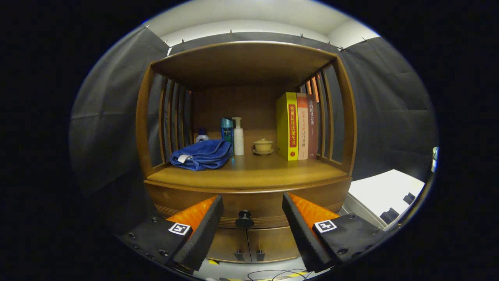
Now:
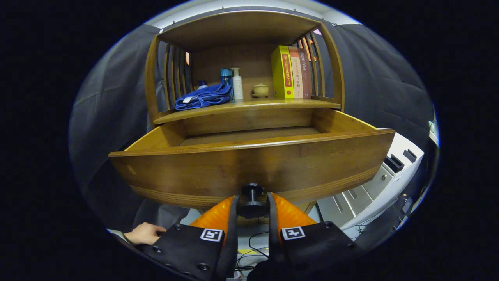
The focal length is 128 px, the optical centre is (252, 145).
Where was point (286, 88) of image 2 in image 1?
[290, 149]
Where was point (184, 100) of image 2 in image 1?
[178, 158]
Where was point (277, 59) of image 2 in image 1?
[283, 109]
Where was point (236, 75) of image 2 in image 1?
[237, 127]
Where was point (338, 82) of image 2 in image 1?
[350, 148]
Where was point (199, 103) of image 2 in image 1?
[194, 165]
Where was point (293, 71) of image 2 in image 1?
[299, 127]
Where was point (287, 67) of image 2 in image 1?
[293, 123]
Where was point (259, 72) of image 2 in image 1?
[262, 121]
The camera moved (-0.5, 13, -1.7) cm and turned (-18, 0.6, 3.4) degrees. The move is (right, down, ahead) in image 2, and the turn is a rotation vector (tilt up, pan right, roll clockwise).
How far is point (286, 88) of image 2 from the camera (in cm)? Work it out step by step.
In image 1: (290, 149)
Lens distortion: too large to triangulate
Estimated depth: about 47.4 cm
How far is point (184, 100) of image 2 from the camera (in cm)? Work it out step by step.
In image 1: (178, 158)
Lens distortion: too large to triangulate
Estimated depth: about 37.9 cm
